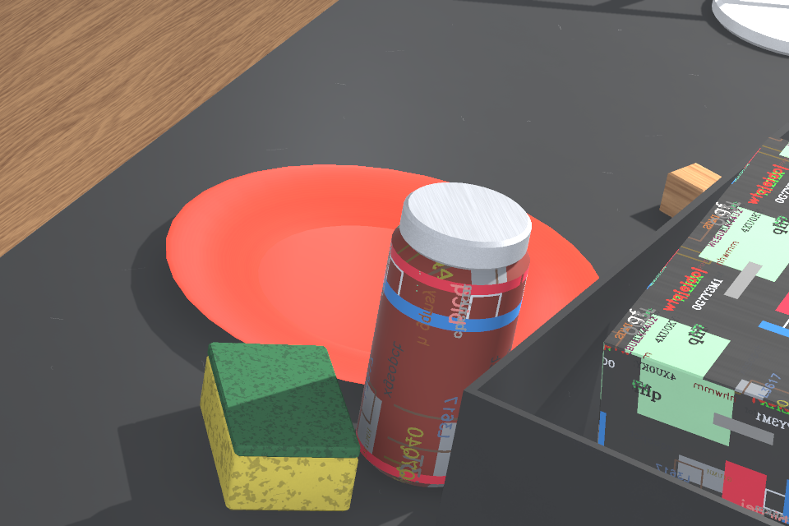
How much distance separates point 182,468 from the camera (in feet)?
4.041

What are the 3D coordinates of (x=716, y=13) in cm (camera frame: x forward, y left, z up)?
(181.2, -22.2, 17.2)

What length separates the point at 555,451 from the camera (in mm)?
1089

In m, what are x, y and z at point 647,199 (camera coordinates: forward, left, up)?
(1.556, -0.150, 0.038)

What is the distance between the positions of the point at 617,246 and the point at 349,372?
0.830 ft

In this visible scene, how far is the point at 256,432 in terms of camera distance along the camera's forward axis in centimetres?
120.1

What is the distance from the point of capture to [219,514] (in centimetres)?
120.4

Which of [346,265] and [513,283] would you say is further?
[346,265]

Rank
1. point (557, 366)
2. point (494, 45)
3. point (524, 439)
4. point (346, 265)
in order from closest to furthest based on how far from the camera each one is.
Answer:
point (524, 439), point (557, 366), point (346, 265), point (494, 45)

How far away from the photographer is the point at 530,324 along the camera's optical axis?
4.550 ft

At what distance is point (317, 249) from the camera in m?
1.429

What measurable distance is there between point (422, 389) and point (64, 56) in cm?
191.8

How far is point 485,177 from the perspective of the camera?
1.548 m

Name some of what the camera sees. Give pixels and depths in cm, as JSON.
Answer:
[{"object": "sponge", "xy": [279, 427], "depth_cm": 120.7}]

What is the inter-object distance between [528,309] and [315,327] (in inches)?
4.82

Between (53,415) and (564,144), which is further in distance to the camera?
(564,144)

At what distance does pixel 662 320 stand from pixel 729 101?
1.886 ft

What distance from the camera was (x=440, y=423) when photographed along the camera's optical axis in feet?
4.023
